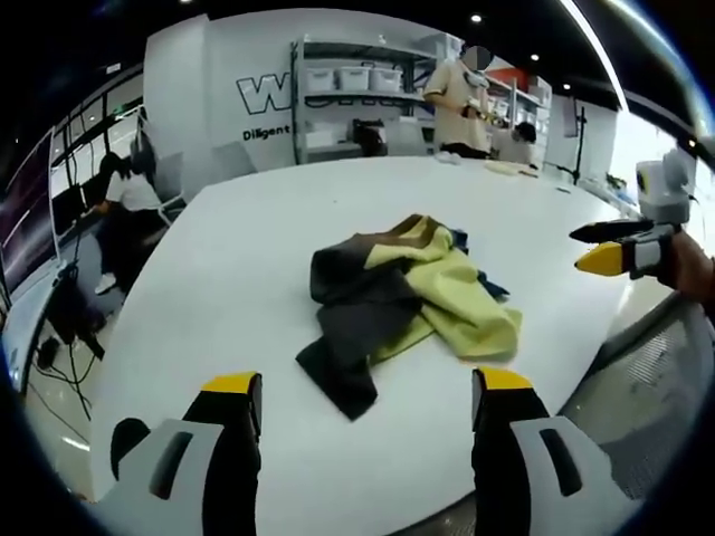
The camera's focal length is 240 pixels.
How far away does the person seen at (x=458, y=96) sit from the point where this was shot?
111.1 centimeters
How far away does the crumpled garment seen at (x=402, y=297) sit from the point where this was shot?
24.9 centimeters
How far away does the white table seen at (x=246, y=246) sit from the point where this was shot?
40.1 centimeters
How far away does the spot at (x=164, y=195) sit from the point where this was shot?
139.3 centimeters
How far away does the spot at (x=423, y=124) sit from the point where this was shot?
226.0 centimeters
